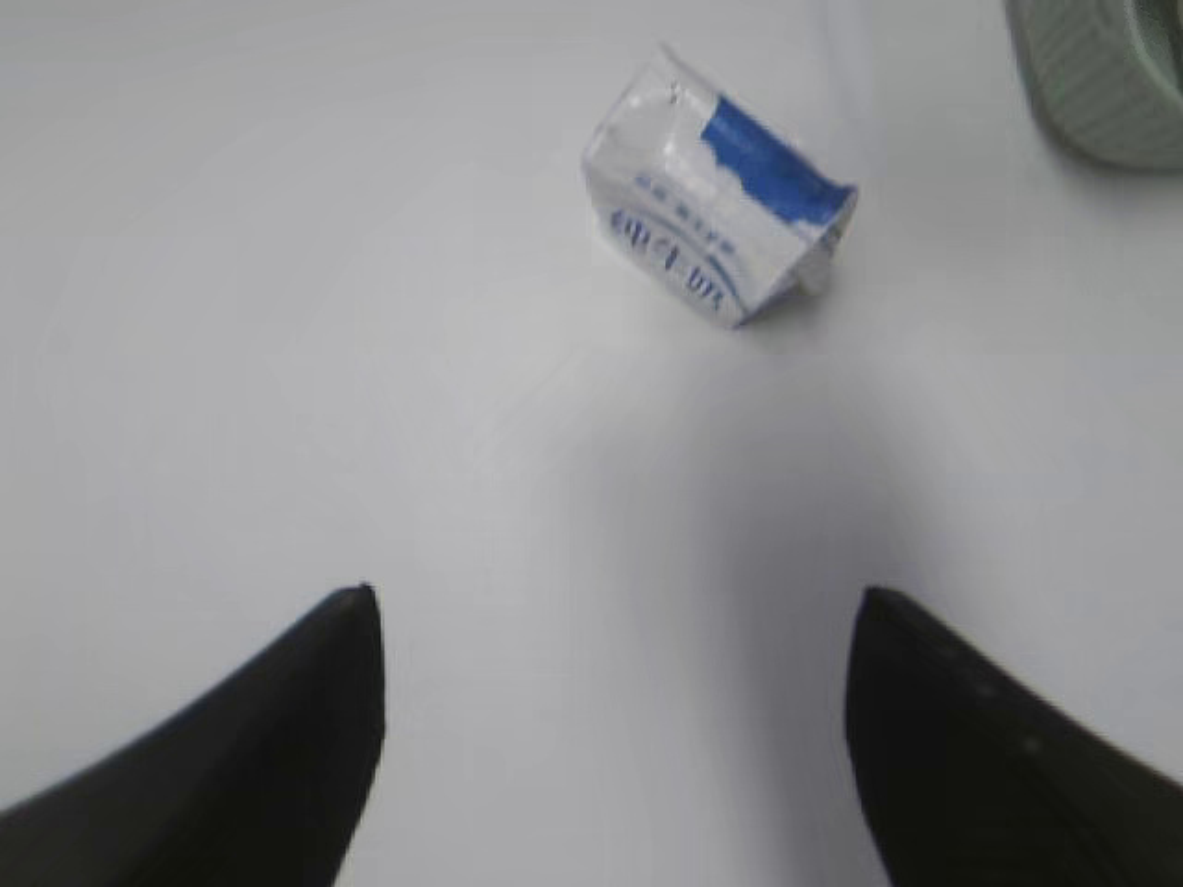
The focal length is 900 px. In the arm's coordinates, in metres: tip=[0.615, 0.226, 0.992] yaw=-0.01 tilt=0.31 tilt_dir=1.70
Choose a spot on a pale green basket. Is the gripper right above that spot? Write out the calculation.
Pale green basket: pixel (1102, 72)
Where the gripper would land: (630, 474)
Error right in the image: about 0.139 m
Error up in the image: about 0.128 m
Image right, in the arm's axes = (cos(yaw), sin(yaw)) = (cos(-0.01), sin(-0.01)) = (1.000, -0.010)
Image up, in the arm's axes = (-sin(yaw), cos(yaw)) = (0.010, 1.000)
Move = error right * image right + error up * image up = 0.139 * (1.000, -0.010) + 0.128 * (0.010, 1.000) = (0.140, 0.127) m
Target = tip + move = (0.615, 0.226) + (0.140, 0.127) = (0.755, 0.353) m
Distance to move = sqrt(0.140^2 + 0.127^2) = 0.189 m
Lined up (within 0.02 m)? 0.189 >= 0.02, so no
